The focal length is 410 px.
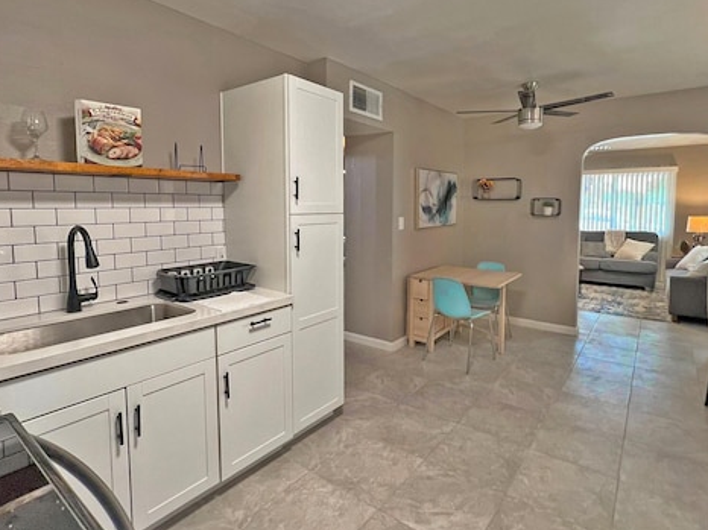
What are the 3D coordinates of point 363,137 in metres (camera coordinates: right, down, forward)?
(0.11, -1.20, 3.75)

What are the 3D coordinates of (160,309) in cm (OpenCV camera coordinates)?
(-94, 21, 211)

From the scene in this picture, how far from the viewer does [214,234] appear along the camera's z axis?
2.49 metres

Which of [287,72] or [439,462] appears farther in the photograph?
[287,72]

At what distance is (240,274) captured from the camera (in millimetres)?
2344

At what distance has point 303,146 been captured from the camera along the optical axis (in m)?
2.21

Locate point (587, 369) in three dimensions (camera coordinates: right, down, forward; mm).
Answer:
(1943, 858, 3346)

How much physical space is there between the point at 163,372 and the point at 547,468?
6.31 ft

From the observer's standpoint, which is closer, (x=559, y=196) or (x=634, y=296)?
(x=559, y=196)

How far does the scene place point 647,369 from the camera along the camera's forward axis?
10.8ft

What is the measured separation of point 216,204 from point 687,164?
7656mm

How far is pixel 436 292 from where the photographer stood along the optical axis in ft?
11.2

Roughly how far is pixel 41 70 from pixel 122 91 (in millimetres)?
315

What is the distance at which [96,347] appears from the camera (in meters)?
1.53

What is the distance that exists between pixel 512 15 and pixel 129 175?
2.18m

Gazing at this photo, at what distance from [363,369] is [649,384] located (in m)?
2.19

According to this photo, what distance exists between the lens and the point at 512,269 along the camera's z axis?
460cm

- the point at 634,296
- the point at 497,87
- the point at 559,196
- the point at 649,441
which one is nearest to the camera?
the point at 649,441

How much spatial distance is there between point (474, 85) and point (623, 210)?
532 centimetres

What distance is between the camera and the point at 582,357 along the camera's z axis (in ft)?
11.8

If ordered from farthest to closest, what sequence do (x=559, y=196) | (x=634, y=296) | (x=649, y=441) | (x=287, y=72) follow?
(x=634, y=296) > (x=559, y=196) > (x=287, y=72) > (x=649, y=441)

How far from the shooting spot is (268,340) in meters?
2.16

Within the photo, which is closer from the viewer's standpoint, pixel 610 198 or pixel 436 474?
pixel 436 474
